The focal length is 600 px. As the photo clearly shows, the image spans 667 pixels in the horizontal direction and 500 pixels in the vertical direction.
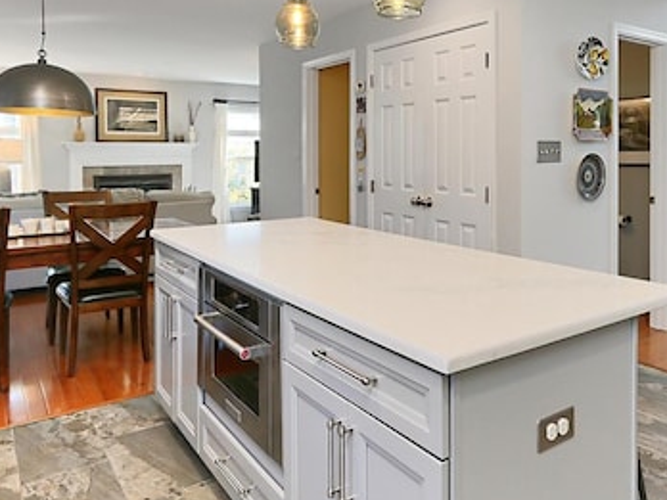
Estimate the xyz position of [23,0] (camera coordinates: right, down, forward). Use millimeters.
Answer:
(-2224, -1839, 4660)

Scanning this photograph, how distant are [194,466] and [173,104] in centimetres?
792

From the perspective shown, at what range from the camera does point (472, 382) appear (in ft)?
3.69

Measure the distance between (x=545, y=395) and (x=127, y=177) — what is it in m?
8.90

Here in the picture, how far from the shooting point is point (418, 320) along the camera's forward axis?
4.19 ft

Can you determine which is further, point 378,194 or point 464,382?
point 378,194

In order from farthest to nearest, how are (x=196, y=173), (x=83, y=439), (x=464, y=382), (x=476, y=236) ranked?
(x=196, y=173), (x=476, y=236), (x=83, y=439), (x=464, y=382)

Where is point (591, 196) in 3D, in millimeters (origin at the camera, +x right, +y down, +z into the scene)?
(1541, -317, 3384)

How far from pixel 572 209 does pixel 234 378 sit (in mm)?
2194

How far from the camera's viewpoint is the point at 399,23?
158 inches

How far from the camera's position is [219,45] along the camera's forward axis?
6.32 metres

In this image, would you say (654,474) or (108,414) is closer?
(654,474)

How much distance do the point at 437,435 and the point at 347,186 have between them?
4.52 m

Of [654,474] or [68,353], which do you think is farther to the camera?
[68,353]

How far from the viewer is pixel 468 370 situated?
112 centimetres

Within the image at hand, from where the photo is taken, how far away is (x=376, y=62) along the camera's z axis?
4.27 metres

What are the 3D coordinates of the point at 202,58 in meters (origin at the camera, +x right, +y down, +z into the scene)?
(-1.52, -2.29, 7.28)

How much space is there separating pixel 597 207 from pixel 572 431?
2479mm

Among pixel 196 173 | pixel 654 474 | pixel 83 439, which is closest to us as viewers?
pixel 654 474

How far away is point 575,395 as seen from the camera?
4.24 feet

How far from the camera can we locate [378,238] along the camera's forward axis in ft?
8.32

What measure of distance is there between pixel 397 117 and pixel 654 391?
234 cm

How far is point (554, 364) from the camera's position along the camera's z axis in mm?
1241
